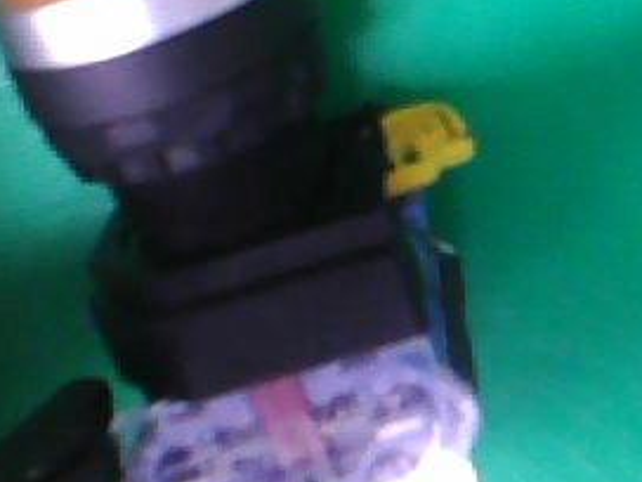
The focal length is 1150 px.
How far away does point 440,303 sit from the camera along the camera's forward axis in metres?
0.128

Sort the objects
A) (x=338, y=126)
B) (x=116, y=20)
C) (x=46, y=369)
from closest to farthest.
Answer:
(x=116, y=20)
(x=338, y=126)
(x=46, y=369)

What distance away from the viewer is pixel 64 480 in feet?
0.334

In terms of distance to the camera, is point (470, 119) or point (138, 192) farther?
point (470, 119)

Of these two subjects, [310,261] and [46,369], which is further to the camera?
[46,369]

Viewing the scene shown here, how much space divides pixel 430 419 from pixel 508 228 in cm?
3.2

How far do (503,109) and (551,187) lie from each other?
12mm

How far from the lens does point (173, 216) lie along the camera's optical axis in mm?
114

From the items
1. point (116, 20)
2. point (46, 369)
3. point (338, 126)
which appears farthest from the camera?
point (46, 369)

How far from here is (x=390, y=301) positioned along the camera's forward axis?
0.371 feet

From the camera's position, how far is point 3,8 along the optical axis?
0.110 m

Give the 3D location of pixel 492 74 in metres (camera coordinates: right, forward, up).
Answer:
(0.020, 0.136, 0.020)

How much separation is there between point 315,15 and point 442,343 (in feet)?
0.124

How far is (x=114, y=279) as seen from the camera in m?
0.117

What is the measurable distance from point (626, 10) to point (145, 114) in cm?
5.9

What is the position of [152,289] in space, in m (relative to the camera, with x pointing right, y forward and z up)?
(-0.016, 0.115, -0.005)

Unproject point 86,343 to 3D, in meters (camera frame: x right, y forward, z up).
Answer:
(-0.029, 0.150, -0.013)

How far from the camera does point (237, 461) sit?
0.123 m

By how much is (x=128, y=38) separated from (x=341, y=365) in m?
0.039

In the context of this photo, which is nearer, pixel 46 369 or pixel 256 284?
pixel 256 284

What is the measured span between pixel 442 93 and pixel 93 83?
0.046 meters

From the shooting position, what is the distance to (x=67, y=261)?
0.146 metres

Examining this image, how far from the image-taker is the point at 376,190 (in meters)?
0.115
